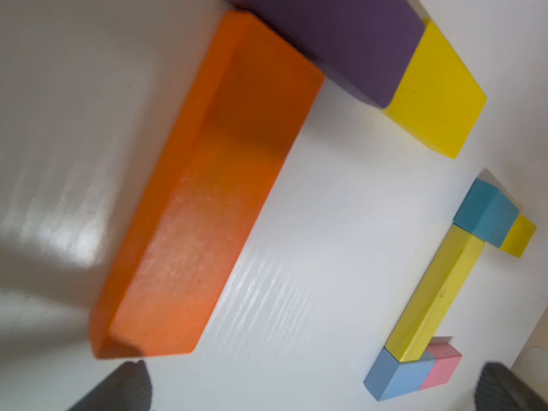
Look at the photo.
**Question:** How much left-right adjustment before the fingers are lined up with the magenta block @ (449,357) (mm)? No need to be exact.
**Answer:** right by 111 millimetres

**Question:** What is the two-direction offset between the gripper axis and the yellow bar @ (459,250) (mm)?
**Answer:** right by 90 millimetres, down by 40 millimetres

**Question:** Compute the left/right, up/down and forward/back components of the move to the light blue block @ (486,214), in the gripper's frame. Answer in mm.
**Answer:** right by 105 millimetres, down by 20 millimetres, forward by 117 millimetres

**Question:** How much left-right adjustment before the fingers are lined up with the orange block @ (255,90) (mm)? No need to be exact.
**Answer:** left by 15 millimetres

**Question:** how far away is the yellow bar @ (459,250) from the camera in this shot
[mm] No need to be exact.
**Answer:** 212 millimetres

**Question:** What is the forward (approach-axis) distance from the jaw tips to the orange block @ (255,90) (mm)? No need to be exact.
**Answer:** 25 millimetres

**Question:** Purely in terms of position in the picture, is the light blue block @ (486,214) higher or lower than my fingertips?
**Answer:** higher

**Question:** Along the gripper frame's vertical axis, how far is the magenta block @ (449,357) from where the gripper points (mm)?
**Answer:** down by 154 millimetres

